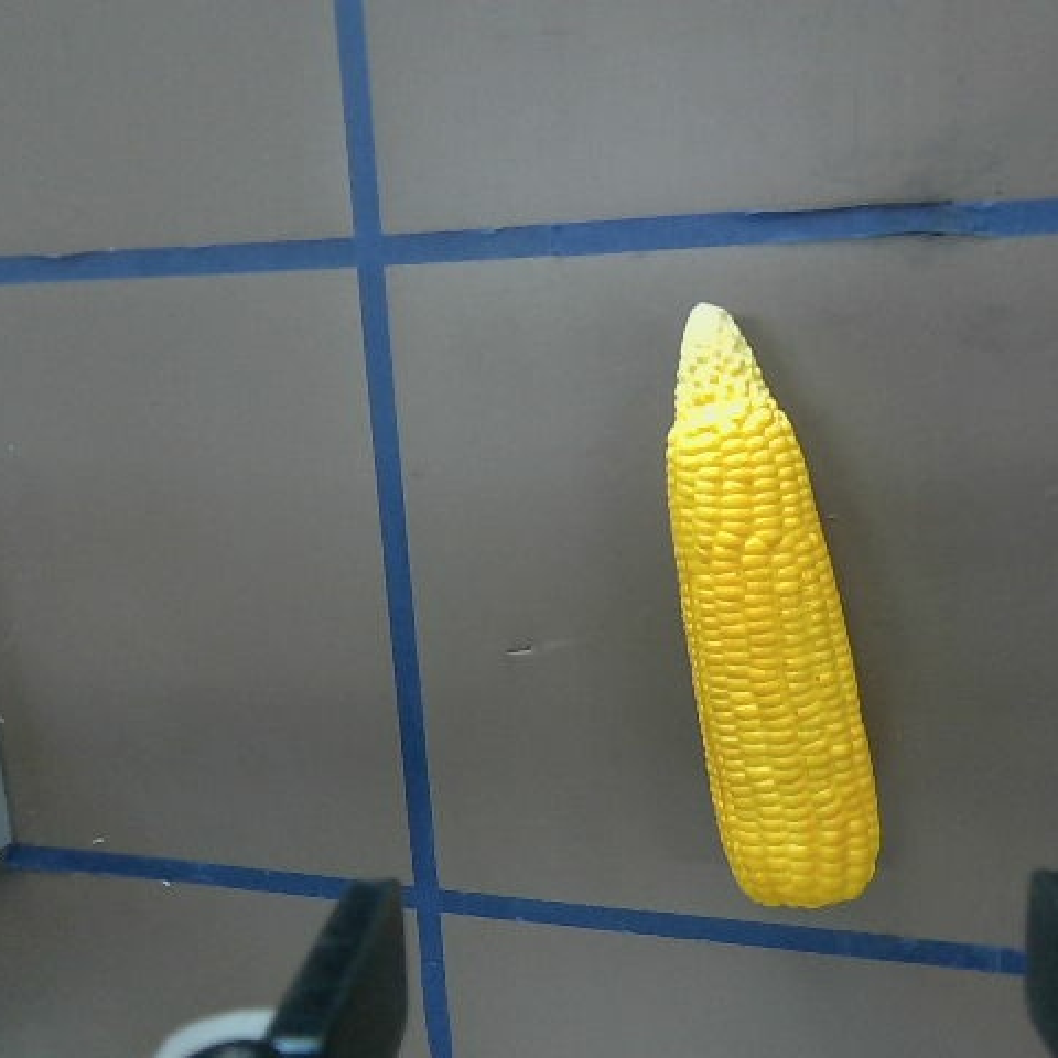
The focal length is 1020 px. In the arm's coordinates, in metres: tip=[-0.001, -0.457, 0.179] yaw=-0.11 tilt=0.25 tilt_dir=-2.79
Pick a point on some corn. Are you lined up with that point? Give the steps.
Corn: pixel (761, 607)
Spot straight below the gripper: (777, 634)
Error right in the image ≈ -0.005 m
Error up in the image ≈ 0.008 m
Image right, in the arm's axes = (cos(yaw), sin(yaw)) = (cos(-0.11), sin(-0.11)) = (0.994, -0.110)
Image up, in the arm's axes = (-sin(yaw), cos(yaw)) = (0.110, 0.994)
Move = error right × image right + error up × image up = -0.005 × (0.994, -0.110) + 0.008 × (0.110, 0.994) = (-0.004, 0.009) m
New position = tip + move = (-0.001, -0.457) + (-0.004, 0.009) = (-0.005, -0.448) m
Distance to move = √((-0.004)² + 0.009²) = 0.010 m
Lined up (within 0.02 m)? 0.010 < 0.02, so yes
